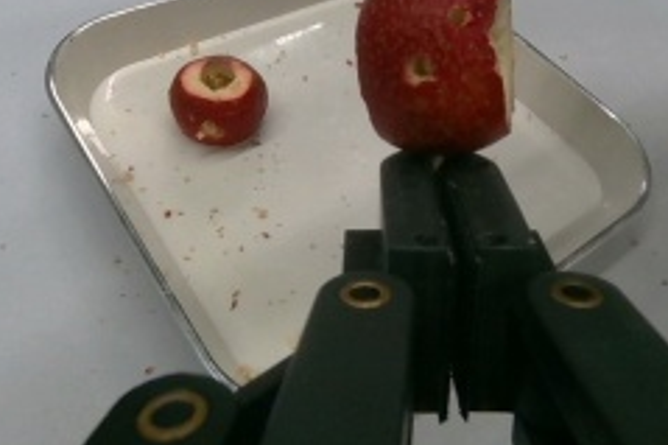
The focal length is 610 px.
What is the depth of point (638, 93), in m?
0.242
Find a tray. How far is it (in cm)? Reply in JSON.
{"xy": [238, 214], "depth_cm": 17.6}
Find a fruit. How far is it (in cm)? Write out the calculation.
Pixel: (431, 23)
Endpoints: (356, 48), (512, 48)
Size in the image = 512 - 356 = 156 px
Physical size ≈ 2.3 cm
Depth = focal length × physical size / size in the image = 610 × 2.3 / 156 = 9.0 cm
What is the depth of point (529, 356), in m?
0.068
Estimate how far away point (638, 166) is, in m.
0.192
